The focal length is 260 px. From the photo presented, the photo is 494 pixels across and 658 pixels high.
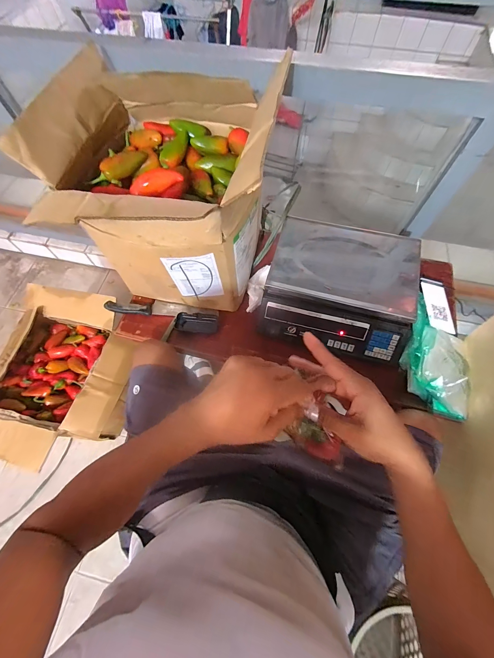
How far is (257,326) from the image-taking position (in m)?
0.67

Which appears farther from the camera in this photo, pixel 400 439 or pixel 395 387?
pixel 395 387

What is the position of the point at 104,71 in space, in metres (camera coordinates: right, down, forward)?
(-0.276, -0.500, 0.510)

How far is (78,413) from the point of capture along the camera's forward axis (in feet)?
2.42

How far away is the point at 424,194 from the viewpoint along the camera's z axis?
0.68 metres

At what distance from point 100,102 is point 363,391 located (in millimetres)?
695

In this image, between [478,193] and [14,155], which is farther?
[478,193]

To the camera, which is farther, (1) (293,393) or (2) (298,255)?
(2) (298,255)

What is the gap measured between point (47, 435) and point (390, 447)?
2.705 feet

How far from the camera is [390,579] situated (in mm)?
405

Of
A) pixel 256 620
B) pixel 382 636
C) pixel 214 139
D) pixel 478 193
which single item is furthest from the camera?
pixel 478 193

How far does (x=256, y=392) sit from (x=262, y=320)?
417mm

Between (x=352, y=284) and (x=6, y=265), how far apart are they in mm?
1818

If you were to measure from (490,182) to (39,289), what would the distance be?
241.2 cm

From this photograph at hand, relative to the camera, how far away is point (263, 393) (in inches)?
9.93

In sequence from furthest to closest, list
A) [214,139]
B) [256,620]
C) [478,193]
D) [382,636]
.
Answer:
[478,193] > [382,636] > [214,139] > [256,620]

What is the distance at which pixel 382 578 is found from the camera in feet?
1.32

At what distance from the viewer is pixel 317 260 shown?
634 millimetres

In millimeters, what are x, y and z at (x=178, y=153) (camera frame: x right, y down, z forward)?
(-148, -379, 567)

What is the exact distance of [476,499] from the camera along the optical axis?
0.49m

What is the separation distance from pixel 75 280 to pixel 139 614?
56.08 inches

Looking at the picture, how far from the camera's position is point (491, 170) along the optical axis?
5.224ft

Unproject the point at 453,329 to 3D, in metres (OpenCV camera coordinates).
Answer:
(0.526, 0.001, 0.669)
